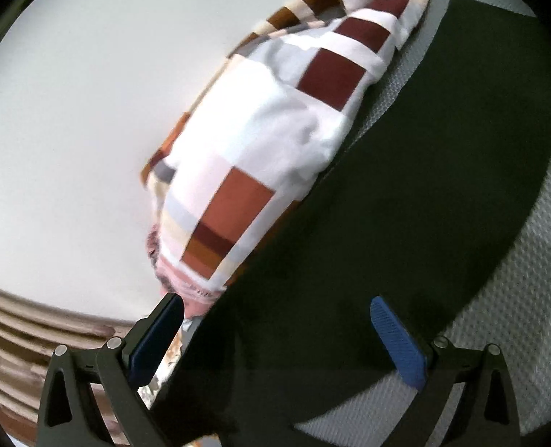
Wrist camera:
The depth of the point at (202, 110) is 22.2 cm.
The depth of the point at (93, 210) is 37.7 cm.
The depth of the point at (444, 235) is 12.2 cm.
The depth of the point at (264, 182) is 21.2 cm.
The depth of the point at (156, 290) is 71.4 cm.
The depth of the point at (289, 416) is 17.7 cm.
